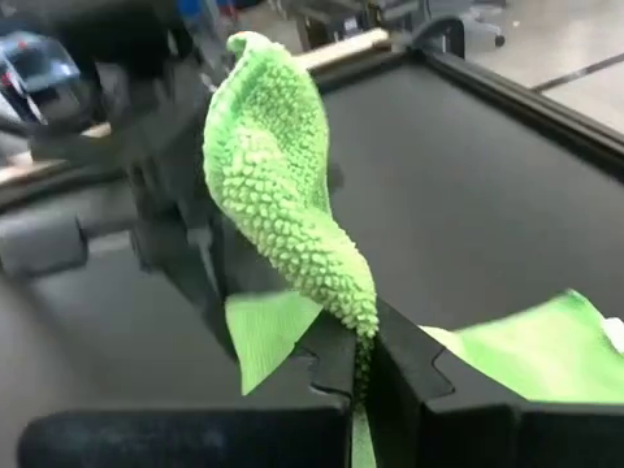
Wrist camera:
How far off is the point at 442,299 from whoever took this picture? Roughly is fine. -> 329 millimeters
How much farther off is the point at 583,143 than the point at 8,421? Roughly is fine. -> 88 millimeters
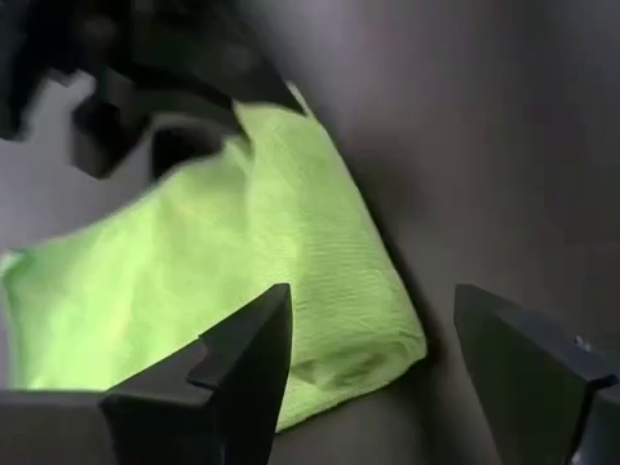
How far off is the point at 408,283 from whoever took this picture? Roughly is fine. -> 164 millimeters
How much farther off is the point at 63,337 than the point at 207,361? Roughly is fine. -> 177 millimeters
